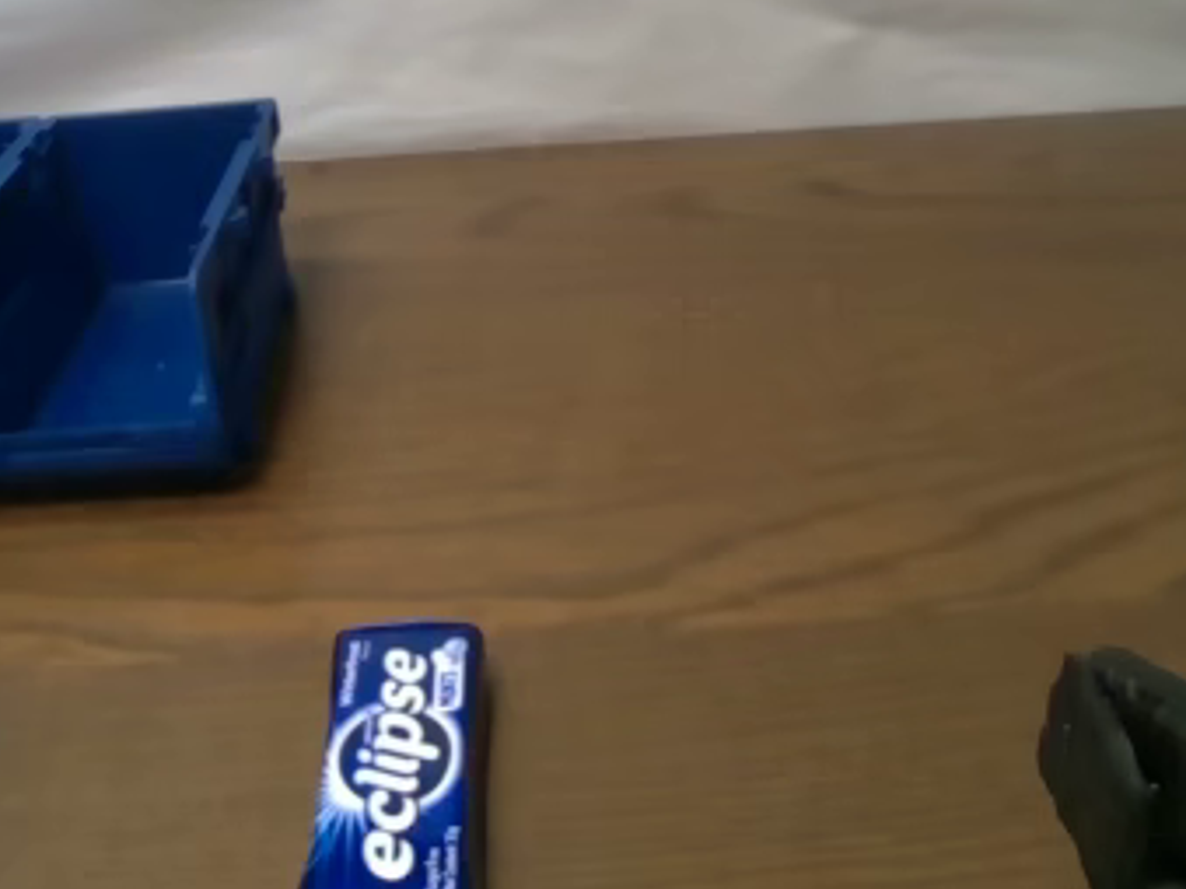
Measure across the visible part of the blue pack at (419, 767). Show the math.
True size ≈ 3.6 cm
Edges: (322, 765), (480, 769)
Size in the image = √((480 − 322)² + (769 − 765)²) = 158 px
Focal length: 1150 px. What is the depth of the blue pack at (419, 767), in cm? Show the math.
Distance = focal length × true size ÷ size in the image = 1150 × 3.6 ÷ 158 = 26.2 cm
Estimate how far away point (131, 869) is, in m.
0.264
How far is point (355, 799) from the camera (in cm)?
25.3
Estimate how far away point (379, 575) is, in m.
0.343
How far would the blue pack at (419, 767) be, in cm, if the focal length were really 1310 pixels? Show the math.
Distance = focal length × true size ÷ size in the image = 1310 × 3.6 ÷ 158 = 29.8 cm
